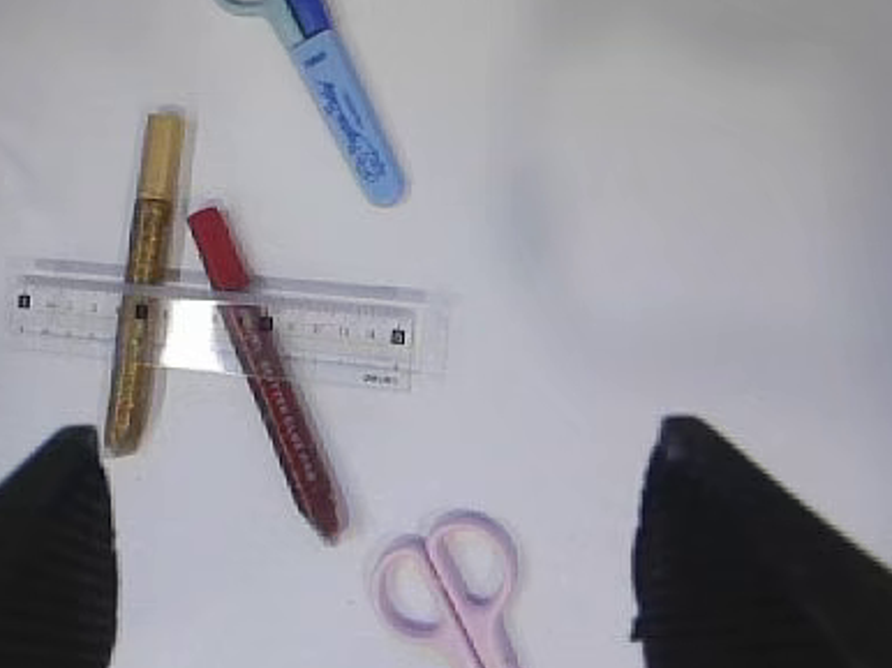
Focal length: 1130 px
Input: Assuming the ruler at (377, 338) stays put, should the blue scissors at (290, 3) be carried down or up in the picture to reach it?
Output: down
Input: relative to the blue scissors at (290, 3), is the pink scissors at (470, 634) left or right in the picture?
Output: right
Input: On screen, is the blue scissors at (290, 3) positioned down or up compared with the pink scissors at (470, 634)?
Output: up
